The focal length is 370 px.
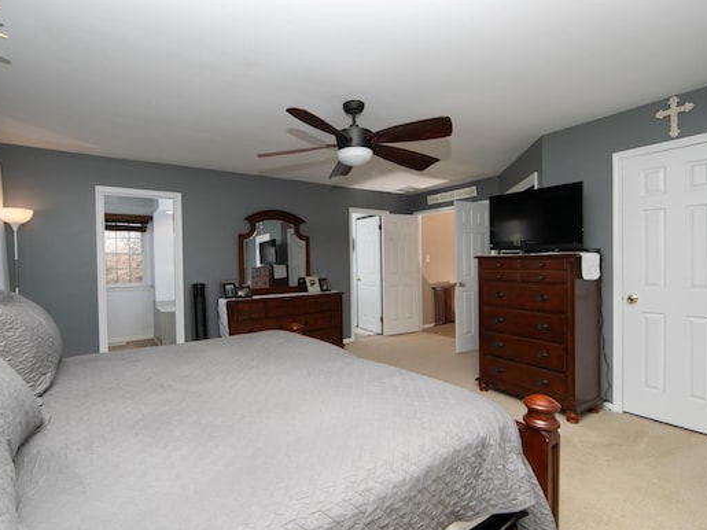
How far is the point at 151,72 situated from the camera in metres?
2.14

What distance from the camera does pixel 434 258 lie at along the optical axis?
6.92 metres

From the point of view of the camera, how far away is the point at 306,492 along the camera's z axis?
85 centimetres

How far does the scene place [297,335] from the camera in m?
2.48

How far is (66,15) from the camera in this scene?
1.62m

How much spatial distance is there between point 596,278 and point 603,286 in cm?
22

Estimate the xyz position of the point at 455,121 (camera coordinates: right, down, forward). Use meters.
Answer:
(0.81, -1.17, 3.11)

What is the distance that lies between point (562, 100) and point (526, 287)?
1.42 m

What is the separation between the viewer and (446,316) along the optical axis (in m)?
7.03

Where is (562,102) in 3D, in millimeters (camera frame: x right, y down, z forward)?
(1500, -1179, 2816)

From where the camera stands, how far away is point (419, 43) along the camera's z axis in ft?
6.47

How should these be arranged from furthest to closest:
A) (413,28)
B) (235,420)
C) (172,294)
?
(172,294) > (413,28) > (235,420)

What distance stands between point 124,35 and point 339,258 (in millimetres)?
4014

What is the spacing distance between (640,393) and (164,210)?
6040 mm

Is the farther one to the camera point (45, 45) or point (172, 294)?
point (172, 294)

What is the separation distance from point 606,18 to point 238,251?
13.1 feet

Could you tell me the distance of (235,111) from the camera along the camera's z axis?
2761 mm

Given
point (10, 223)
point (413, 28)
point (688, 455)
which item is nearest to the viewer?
point (413, 28)

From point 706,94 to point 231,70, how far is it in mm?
3119

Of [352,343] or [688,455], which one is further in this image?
[352,343]

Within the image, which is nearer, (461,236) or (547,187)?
(547,187)

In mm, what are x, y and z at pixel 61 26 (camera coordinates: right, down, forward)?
(-1395, -1132, 1693)

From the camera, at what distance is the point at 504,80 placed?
2.43 metres
